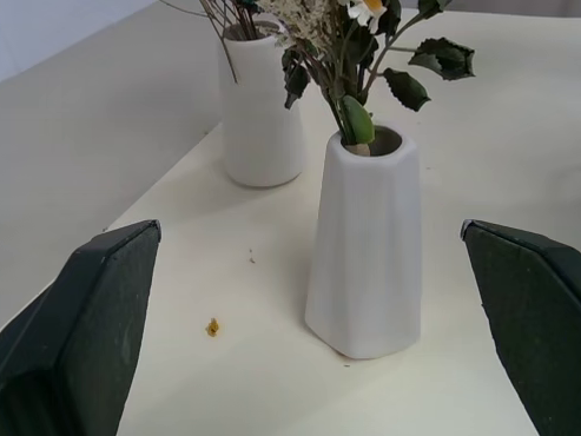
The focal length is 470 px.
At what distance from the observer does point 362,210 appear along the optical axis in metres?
0.233

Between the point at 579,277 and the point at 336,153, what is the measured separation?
164mm

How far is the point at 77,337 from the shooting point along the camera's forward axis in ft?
0.204

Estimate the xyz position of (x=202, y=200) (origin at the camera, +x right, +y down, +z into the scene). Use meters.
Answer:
(-0.083, -0.016, 0.434)

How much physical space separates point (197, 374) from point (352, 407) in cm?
10.1

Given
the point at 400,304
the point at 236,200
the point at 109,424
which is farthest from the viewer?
the point at 236,200

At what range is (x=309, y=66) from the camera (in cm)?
21.8

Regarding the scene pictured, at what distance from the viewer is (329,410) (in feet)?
0.916

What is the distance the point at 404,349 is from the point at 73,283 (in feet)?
0.884

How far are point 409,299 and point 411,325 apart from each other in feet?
0.082

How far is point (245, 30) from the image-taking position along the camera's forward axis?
0.362 metres

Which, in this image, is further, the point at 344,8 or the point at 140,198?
the point at 140,198

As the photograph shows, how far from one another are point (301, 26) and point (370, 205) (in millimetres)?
91

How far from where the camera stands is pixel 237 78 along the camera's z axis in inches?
14.60

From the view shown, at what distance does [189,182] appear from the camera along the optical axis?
45.7 cm

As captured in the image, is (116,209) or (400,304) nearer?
(400,304)

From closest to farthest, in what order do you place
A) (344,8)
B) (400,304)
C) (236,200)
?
1. (344,8)
2. (400,304)
3. (236,200)

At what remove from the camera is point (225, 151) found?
0.435 metres

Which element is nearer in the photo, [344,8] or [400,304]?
[344,8]

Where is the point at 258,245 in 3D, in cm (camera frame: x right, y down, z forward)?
(-2.7, 2.3, 38.6)

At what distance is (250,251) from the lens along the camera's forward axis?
38.0cm

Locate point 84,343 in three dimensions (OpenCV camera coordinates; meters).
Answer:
(-0.029, 0.018, 0.064)

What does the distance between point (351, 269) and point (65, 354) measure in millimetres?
206
